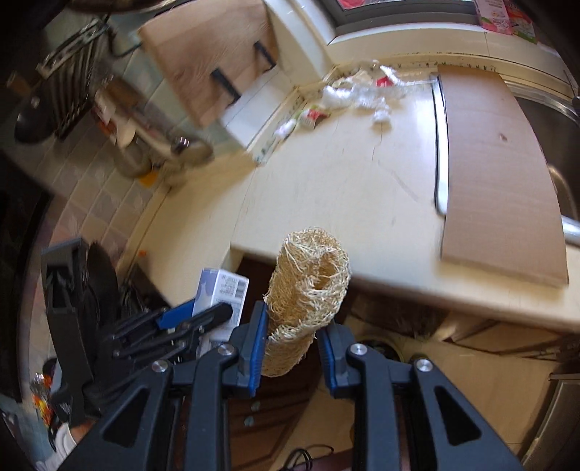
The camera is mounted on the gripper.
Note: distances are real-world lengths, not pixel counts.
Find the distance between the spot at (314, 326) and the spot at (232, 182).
Just about 439 mm.
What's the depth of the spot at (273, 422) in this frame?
598 mm.
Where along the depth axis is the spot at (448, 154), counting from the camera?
217 mm from the camera.
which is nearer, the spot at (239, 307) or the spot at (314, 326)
The spot at (314, 326) is nearer.
